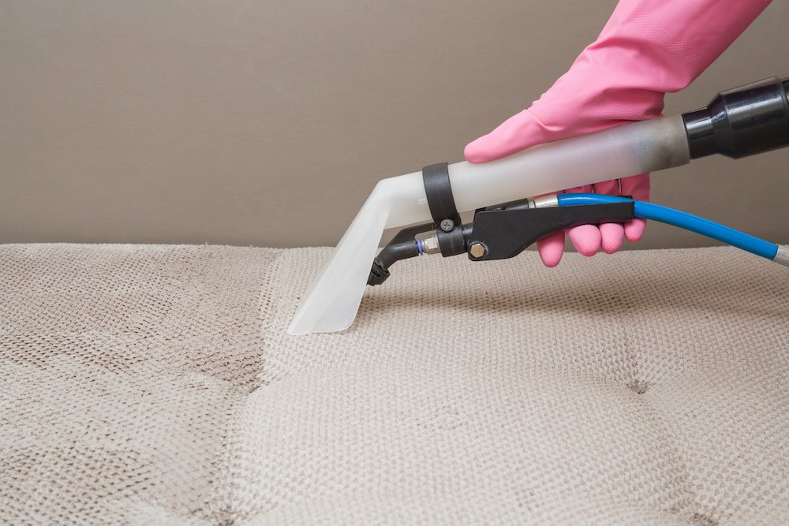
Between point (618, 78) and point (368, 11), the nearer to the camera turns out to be point (618, 78).
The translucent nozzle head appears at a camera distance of 80 centimetres.
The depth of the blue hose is 76 centimetres.
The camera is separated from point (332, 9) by 93 centimetres.
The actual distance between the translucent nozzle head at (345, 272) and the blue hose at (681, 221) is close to 27 centimetres.
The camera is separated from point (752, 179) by 104 centimetres.
